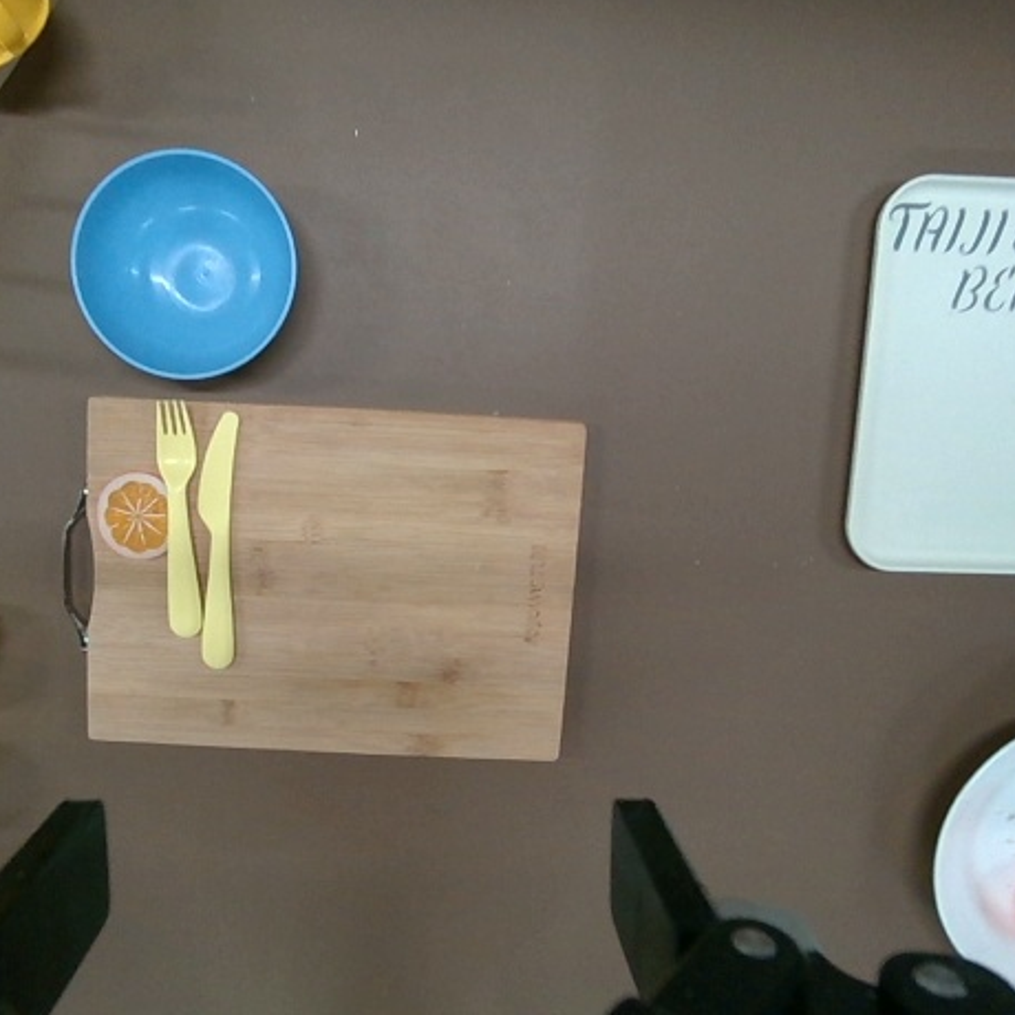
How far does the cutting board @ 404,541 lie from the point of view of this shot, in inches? roughly 22.8 in
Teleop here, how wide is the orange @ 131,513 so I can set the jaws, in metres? roughly 0.048 m
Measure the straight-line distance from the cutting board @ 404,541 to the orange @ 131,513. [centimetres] roughly 18.4 cm
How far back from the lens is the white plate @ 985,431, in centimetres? roughly 58.9 cm
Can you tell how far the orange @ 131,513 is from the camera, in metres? roughly 0.569 m
